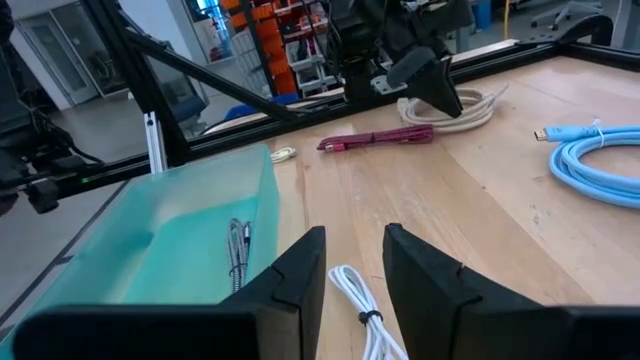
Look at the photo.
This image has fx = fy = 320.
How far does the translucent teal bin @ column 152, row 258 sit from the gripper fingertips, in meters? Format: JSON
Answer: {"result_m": 0.348}
